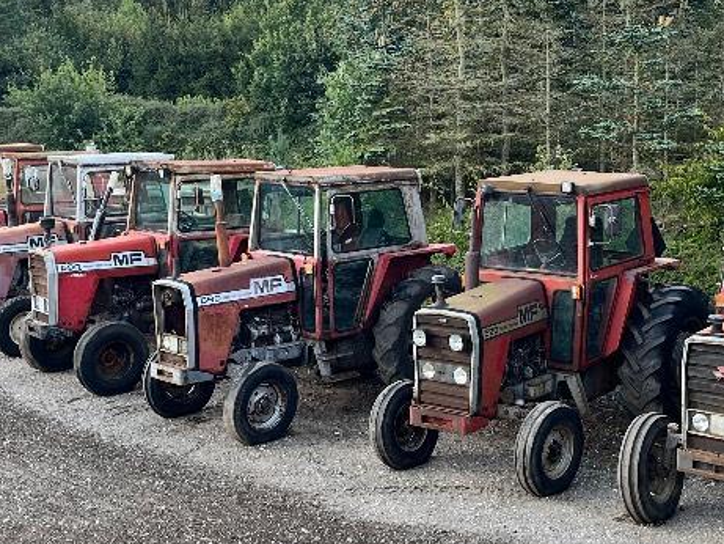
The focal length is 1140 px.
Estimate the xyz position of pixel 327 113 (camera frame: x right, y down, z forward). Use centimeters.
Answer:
(-71, -332, 2400)

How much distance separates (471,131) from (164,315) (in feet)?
33.0

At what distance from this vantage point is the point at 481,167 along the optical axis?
19.2m

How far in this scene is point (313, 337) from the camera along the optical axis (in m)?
10.0

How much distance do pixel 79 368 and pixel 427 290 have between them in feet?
11.3

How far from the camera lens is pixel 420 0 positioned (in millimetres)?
23471

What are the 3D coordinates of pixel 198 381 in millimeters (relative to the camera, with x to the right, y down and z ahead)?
(-1368, 918, 9807)

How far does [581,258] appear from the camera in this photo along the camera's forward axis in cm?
842

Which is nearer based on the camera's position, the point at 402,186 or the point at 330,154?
the point at 402,186

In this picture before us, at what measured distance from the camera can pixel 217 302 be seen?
970 cm

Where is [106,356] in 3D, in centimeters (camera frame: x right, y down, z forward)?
(-245, 80, 1124)

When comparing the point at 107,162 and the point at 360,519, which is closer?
the point at 360,519

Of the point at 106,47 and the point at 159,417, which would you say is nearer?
the point at 159,417

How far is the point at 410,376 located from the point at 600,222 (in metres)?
2.34

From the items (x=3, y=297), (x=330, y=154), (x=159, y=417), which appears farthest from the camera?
(x=330, y=154)

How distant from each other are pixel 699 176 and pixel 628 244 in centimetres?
760

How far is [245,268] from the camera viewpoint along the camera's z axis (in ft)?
32.7

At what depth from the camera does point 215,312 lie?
9.72 meters

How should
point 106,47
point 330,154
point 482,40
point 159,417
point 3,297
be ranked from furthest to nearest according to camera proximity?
point 106,47 → point 330,154 → point 482,40 → point 3,297 → point 159,417

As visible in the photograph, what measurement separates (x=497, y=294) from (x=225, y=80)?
4212cm

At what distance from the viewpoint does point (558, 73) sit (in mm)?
19748

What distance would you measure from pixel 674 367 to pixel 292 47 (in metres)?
24.0

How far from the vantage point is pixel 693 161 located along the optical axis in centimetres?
1766
